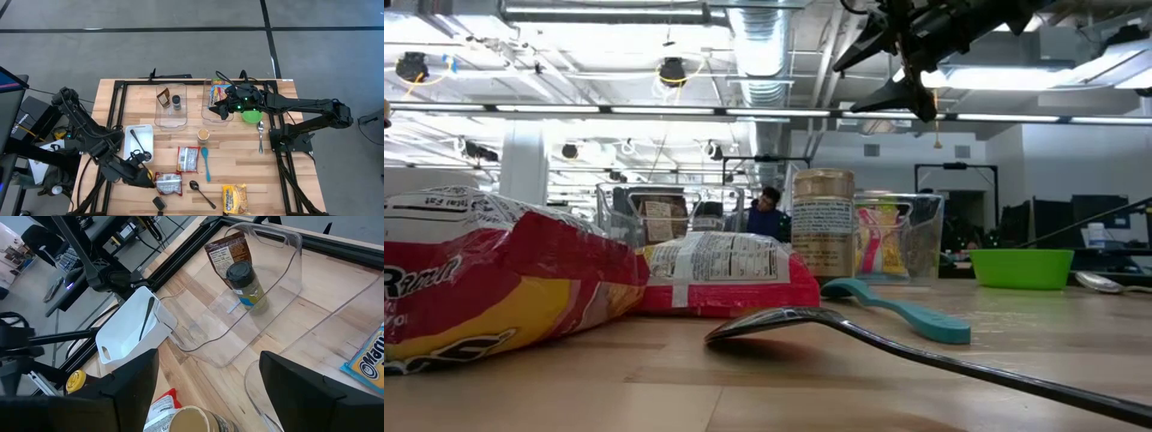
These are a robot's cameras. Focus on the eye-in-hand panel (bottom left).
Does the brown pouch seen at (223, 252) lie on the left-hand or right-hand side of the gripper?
My answer: right.
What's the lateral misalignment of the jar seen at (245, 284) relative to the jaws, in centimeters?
Roughly 7.7 cm right for the jar seen at (245, 284).
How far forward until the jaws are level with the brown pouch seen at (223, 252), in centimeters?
30.0 cm or so.
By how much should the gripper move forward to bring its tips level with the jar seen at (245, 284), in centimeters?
Approx. 22.8 cm.
